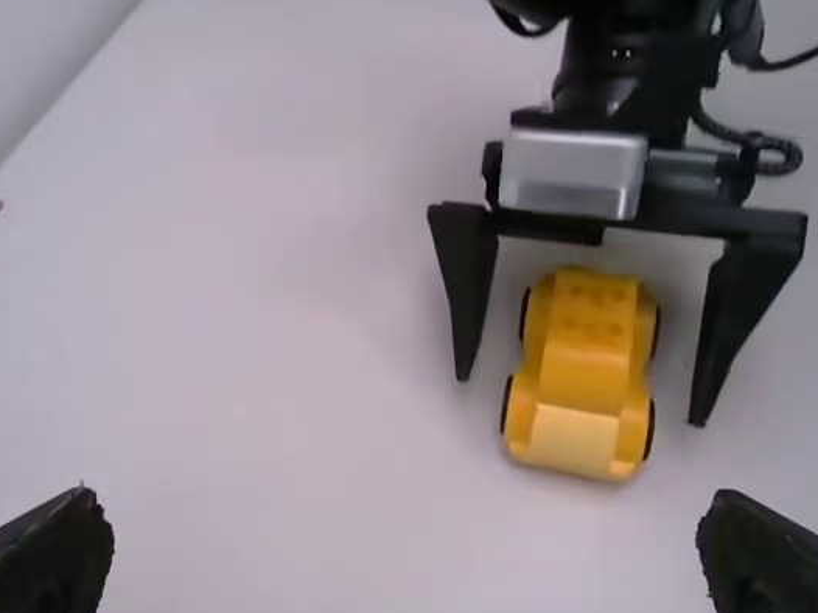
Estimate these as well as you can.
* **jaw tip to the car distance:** 6.4 in
